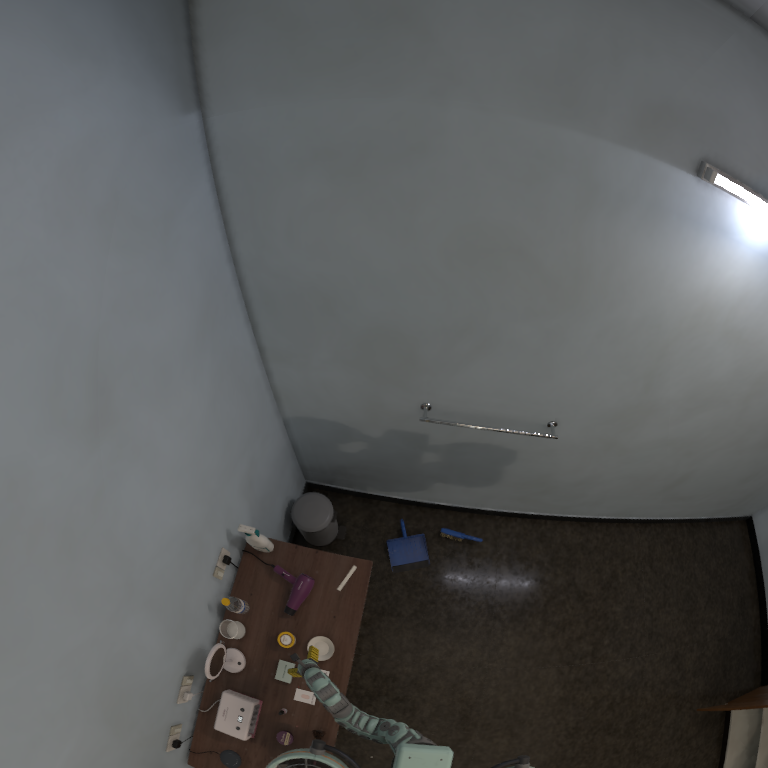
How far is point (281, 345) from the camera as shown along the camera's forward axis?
1.403 metres

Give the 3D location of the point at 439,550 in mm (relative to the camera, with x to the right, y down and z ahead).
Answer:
(361, 1084, 2185)

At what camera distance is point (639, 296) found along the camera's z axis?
36.65 inches

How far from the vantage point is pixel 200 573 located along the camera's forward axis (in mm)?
1098

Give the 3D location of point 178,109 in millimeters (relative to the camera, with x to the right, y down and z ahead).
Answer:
(-521, -696, 633)

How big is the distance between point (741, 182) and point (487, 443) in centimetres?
150.1

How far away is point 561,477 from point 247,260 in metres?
1.869

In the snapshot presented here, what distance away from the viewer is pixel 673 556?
6.558 ft

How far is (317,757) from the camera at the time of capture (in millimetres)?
538

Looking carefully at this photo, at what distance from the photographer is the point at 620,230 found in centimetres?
79.7

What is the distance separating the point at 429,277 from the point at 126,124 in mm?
918

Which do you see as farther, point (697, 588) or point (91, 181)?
point (697, 588)

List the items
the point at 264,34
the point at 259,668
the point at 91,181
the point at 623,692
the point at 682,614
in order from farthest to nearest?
the point at 682,614 > the point at 623,692 > the point at 259,668 > the point at 264,34 > the point at 91,181

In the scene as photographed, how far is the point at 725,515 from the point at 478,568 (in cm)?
238.2

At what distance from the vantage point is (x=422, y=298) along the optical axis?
1123mm

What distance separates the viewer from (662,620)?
169.3cm

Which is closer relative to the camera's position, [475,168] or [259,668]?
[475,168]

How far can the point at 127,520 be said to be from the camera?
73.2 cm

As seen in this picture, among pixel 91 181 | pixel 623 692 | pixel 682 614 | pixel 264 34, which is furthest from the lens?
pixel 682 614

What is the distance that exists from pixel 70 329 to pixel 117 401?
223 millimetres

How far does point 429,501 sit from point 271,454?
1120 millimetres

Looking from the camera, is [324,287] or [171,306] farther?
[324,287]

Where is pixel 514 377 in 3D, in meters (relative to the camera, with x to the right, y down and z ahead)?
(0.492, -0.024, 1.314)
